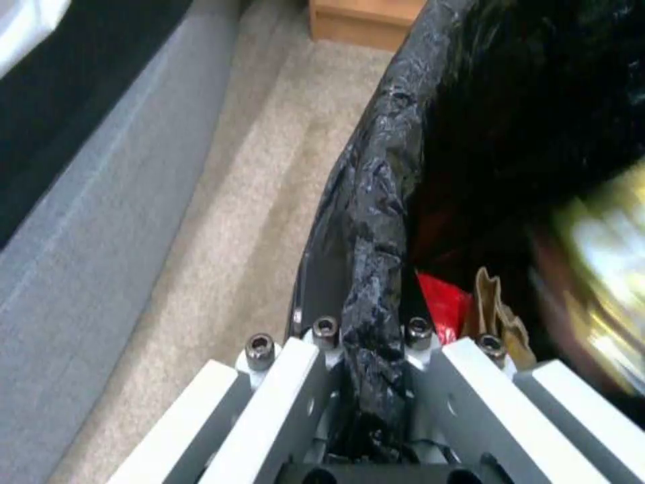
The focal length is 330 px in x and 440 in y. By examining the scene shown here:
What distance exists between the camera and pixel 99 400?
453 millimetres

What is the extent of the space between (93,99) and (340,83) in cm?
46.5

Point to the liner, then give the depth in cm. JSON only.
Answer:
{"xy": [377, 222], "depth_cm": 10.5}

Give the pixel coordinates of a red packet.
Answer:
(443, 302)

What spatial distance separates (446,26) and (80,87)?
412 mm

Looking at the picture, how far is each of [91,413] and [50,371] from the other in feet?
0.296

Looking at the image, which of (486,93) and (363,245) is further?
(486,93)

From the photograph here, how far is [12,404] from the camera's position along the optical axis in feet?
1.148

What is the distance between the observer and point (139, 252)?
0.482 m

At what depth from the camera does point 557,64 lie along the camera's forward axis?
0.552ft

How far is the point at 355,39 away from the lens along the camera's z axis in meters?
0.762

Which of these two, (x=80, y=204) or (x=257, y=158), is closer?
(x=80, y=204)

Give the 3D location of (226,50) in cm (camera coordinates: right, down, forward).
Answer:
(-21.6, -32.0, 72.0)

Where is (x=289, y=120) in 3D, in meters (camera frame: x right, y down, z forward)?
(-0.071, -0.190, 0.670)

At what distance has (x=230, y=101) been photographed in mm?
707

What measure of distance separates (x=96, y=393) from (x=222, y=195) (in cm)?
29.6

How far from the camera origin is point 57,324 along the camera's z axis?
1.239ft

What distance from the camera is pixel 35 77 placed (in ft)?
1.052
